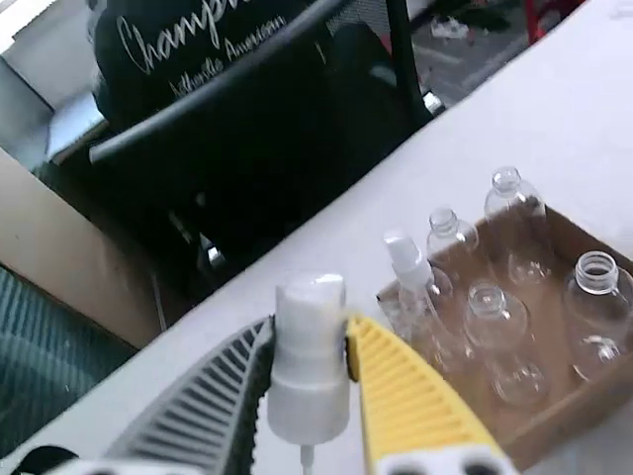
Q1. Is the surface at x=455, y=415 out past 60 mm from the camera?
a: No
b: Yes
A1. b: Yes

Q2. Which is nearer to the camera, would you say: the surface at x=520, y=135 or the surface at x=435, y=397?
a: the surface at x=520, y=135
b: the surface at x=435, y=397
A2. b: the surface at x=435, y=397

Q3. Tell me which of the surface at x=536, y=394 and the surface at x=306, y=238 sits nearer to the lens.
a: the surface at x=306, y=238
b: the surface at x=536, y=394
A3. b: the surface at x=536, y=394

